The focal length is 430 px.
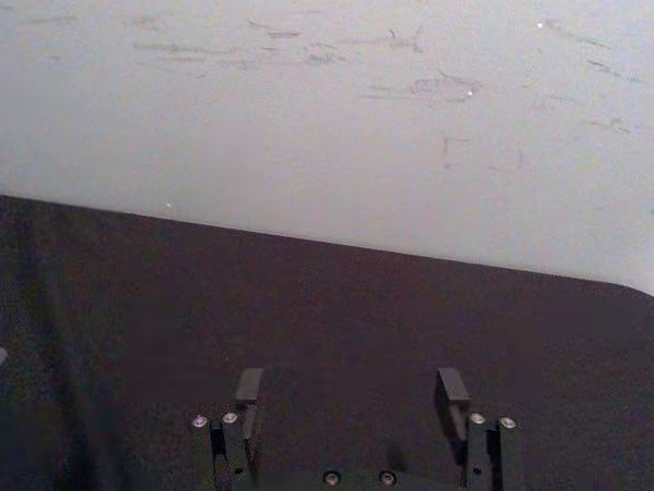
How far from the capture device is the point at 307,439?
0.244m

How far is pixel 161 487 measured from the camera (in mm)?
214

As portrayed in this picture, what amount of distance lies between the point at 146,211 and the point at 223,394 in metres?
0.241

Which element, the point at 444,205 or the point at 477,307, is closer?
the point at 477,307

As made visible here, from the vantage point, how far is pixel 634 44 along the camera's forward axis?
296mm

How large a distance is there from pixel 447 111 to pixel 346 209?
122 millimetres

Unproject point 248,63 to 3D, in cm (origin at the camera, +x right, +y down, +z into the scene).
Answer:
(-6.2, -14.4, 34.0)

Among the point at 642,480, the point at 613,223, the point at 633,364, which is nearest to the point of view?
the point at 642,480

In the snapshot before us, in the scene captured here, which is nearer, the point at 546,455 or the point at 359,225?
the point at 546,455

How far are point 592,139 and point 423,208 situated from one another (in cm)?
14.2

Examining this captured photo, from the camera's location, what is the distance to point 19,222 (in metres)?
0.393

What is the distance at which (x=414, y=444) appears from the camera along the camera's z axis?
0.811 ft

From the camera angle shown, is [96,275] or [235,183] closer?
[96,275]

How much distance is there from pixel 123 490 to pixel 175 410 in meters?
0.047

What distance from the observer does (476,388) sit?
0.284 metres

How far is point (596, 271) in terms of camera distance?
39.8cm

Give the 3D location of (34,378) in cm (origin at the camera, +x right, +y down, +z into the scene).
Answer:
(-17.8, 8.1, 25.9)

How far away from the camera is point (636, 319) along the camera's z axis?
35.2 centimetres

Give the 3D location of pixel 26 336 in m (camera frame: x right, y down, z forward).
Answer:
(-0.200, 0.061, 0.284)

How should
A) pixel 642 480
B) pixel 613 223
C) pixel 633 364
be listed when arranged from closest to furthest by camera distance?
pixel 642 480, pixel 633 364, pixel 613 223

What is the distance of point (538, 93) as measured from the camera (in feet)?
1.055

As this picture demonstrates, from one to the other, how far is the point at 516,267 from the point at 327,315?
0.657 feet

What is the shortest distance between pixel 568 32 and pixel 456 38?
0.251ft
